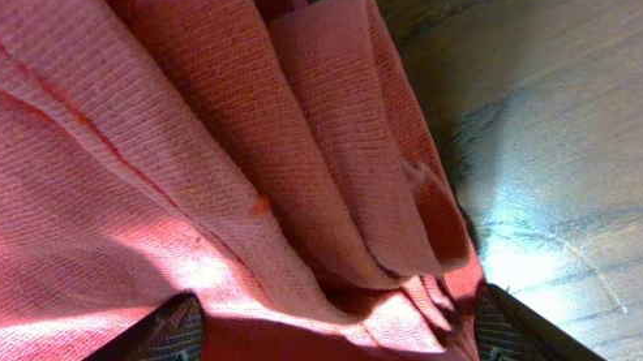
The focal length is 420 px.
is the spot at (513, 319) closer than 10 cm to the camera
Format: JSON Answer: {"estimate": true}
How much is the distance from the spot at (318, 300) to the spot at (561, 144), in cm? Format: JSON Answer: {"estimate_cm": 5.5}
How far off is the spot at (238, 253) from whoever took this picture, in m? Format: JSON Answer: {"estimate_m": 0.079}
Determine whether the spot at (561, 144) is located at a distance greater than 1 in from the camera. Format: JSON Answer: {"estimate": true}
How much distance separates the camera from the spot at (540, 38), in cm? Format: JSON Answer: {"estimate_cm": 6.3}
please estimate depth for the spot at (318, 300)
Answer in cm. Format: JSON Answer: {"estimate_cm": 8.5}
